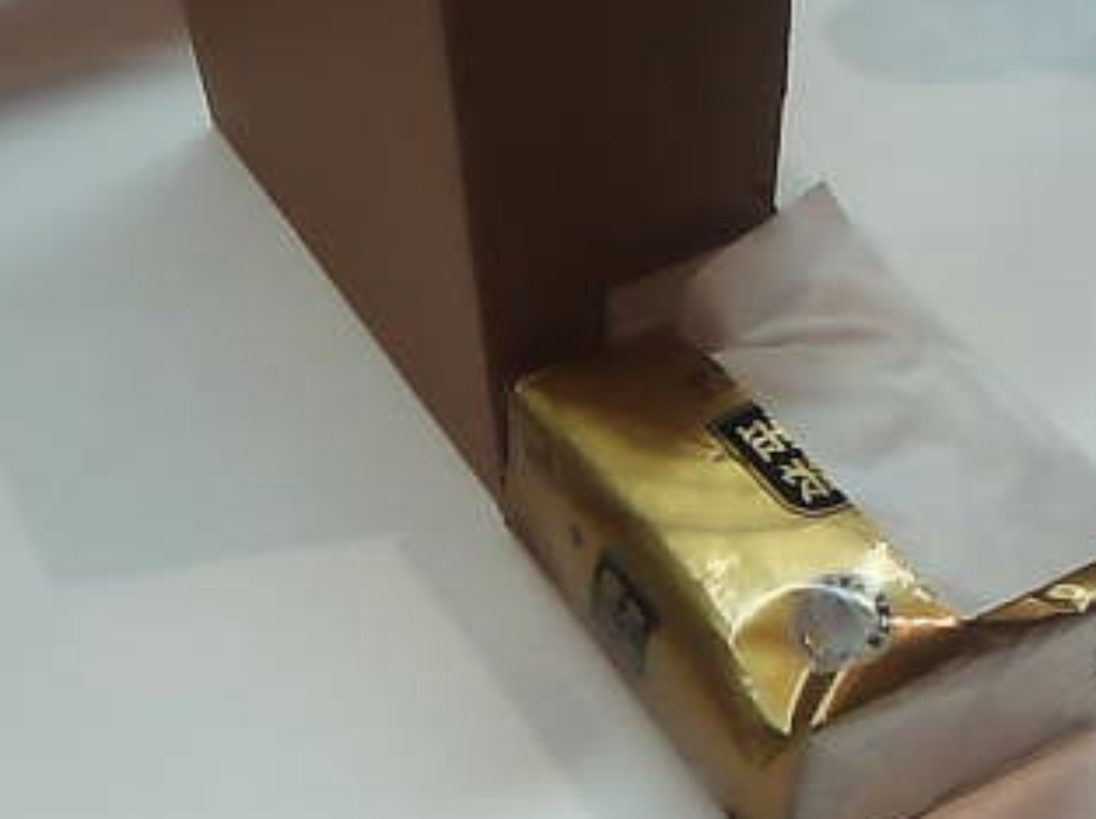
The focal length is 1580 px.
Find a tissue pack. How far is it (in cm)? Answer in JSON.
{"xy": [803, 666], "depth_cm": 34.3}
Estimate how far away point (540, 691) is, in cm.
41.6
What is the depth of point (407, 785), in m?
0.398
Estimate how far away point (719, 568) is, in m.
0.362
